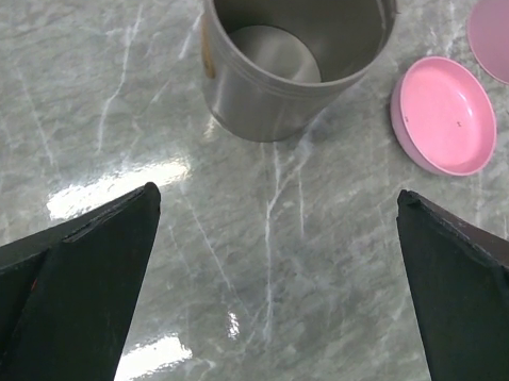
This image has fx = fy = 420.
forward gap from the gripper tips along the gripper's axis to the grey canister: 218 mm
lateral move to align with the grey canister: 7 mm right
